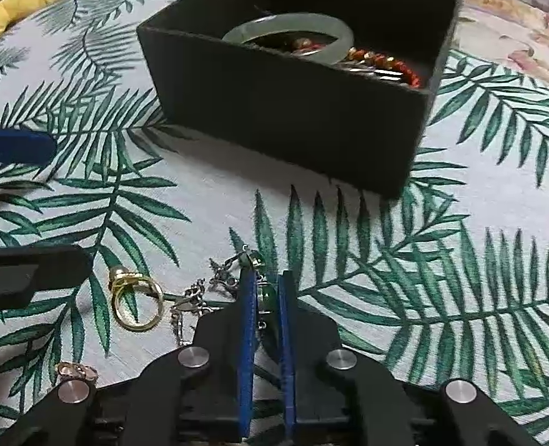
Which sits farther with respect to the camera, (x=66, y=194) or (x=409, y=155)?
(x=66, y=194)

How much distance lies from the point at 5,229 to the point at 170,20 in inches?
5.22

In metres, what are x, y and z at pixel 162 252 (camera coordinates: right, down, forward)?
(-0.044, 0.012, 0.149)

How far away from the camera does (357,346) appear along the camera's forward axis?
0.406 feet

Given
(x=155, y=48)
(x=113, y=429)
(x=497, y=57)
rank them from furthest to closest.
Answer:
(x=497, y=57) → (x=155, y=48) → (x=113, y=429)

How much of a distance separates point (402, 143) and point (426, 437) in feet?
0.315

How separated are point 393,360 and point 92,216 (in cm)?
13.8

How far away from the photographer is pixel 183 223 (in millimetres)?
157

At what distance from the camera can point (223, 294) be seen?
0.453ft

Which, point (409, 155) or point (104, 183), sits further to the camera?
point (104, 183)

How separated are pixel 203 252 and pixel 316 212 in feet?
0.158

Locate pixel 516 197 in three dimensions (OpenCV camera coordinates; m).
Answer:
(0.112, -0.010, 0.153)

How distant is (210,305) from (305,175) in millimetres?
70

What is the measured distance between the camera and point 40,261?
0.344ft

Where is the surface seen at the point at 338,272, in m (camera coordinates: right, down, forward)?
(0.023, 0.018, 0.140)

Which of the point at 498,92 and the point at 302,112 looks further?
the point at 498,92

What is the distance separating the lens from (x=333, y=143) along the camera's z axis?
0.147 meters

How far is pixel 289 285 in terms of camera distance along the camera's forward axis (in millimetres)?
113

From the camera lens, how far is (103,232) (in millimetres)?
156

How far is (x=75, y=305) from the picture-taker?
136 millimetres

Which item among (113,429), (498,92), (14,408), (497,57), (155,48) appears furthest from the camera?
(497,57)

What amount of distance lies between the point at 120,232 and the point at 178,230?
2.6 cm

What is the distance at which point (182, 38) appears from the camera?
0.139m
